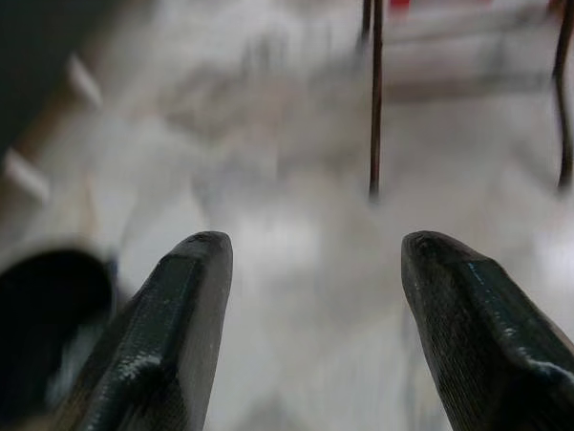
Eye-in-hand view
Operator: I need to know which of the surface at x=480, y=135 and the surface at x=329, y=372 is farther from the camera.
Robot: The surface at x=480, y=135 is more distant.
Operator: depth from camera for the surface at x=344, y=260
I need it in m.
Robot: The surface at x=344, y=260 sits about 0.870 m away.
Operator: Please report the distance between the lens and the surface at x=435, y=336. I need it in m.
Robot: Somewhere near 0.077 m.
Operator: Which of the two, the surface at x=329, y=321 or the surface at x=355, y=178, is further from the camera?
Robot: The more distant is the surface at x=355, y=178.
